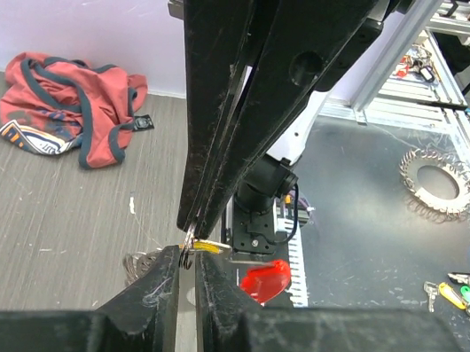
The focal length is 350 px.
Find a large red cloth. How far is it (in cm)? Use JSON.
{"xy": [61, 105], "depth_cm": 62.1}
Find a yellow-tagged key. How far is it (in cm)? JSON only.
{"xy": [445, 290], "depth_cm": 55.8}
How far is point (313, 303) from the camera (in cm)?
52.6
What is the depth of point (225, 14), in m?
0.088
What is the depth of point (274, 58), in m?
0.093
